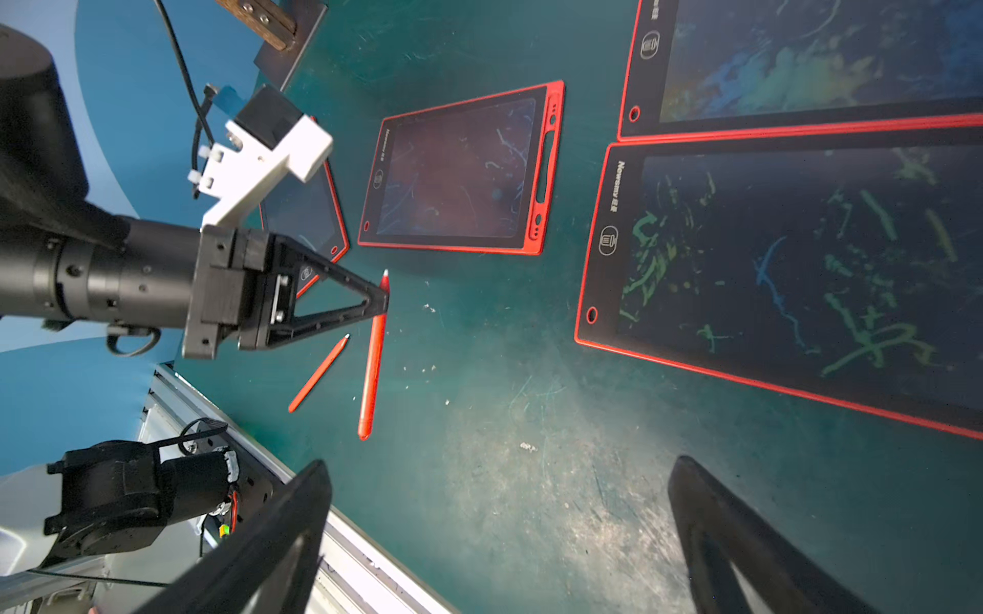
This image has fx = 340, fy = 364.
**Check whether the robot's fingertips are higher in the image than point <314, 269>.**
No

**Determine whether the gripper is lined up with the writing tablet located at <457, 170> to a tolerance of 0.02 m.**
No

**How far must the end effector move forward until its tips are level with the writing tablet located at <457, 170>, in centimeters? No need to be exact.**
Roughly 29 cm

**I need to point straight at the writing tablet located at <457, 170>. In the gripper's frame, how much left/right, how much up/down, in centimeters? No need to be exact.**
Left: 4 cm, up: 3 cm

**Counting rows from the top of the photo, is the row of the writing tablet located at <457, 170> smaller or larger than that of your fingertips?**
Smaller

